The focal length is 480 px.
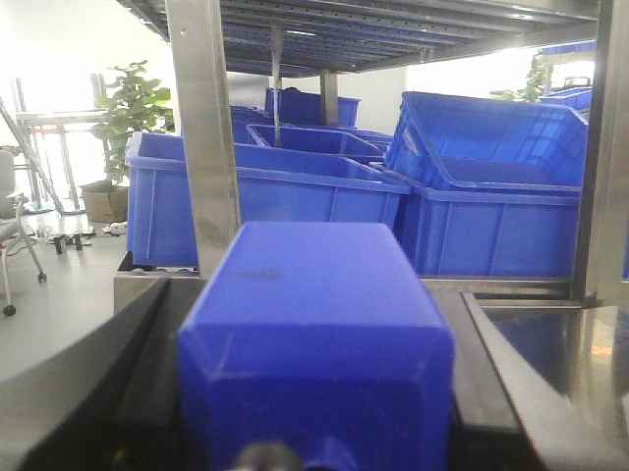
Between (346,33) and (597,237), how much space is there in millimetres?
866

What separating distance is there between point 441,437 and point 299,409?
0.072ft

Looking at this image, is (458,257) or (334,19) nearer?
(458,257)

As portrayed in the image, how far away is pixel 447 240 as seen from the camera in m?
0.83

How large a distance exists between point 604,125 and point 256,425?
85.3 cm

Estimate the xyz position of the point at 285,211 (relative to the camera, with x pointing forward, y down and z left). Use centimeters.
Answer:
(80.8, -0.3, 2.7)

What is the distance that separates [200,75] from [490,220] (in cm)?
53.8

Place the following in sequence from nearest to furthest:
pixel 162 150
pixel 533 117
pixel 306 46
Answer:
pixel 162 150 → pixel 533 117 → pixel 306 46

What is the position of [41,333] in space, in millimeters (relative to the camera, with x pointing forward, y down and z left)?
(2418, 595, 1286)

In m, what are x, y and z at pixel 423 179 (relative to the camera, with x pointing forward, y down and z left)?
(0.900, -0.064, -0.226)

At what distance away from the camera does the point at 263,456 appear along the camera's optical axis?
0.234 feet

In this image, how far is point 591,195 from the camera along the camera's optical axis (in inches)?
30.99

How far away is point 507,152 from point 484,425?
3.943ft

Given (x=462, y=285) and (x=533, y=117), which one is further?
(x=533, y=117)

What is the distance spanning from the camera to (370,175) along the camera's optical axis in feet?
3.20

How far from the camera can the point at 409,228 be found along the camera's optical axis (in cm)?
89.0

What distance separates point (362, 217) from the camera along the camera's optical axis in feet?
2.79

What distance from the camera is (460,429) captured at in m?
0.07

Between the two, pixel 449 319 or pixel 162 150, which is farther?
pixel 162 150

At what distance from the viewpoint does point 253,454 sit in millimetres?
72

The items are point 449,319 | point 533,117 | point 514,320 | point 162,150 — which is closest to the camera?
point 449,319

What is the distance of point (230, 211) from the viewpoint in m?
0.66

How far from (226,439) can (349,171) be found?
40.03 inches
